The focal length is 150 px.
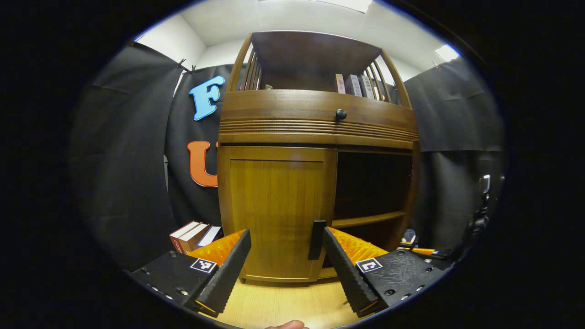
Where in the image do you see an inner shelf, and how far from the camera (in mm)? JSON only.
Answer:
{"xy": [368, 219], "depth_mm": 330}

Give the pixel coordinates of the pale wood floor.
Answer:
(283, 306)

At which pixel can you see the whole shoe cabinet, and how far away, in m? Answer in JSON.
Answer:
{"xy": [315, 128], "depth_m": 0.301}

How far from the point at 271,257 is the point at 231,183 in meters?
0.273

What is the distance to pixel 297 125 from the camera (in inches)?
11.75

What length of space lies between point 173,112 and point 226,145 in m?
0.783

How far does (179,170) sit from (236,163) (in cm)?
66.5

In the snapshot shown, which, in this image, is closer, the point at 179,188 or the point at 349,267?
the point at 349,267

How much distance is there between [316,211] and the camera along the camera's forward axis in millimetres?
325

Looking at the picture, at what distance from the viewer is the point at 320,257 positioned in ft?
1.143

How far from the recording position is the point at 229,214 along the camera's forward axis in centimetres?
30.9

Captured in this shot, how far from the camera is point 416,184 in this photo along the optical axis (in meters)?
0.303

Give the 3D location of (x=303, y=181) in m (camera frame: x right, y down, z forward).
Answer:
(0.028, 0.036, 0.311)

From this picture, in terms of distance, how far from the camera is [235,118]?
293mm

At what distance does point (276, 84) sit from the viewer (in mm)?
690

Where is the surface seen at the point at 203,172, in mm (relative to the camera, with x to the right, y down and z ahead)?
(-493, 33, 722)

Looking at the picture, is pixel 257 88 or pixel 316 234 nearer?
pixel 316 234

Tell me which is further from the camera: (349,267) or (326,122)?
(326,122)

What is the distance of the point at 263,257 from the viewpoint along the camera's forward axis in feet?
1.118

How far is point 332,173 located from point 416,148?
273 millimetres
